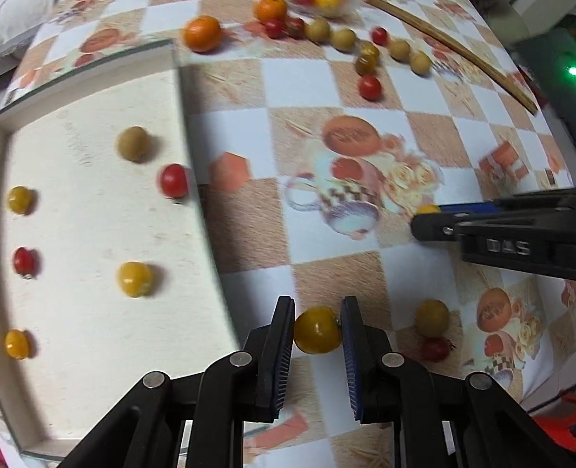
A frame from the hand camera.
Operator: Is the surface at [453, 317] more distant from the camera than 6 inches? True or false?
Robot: true
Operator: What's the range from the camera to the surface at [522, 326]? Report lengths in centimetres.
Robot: roughly 20.3 centimetres
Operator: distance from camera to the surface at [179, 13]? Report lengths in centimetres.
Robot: roughly 23.6 centimetres
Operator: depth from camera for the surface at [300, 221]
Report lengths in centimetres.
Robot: roughly 20.0 centimetres
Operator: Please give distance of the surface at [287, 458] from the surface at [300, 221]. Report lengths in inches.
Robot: roughly 6.7 inches
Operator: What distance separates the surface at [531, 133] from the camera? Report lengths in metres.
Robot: roughly 0.285 metres
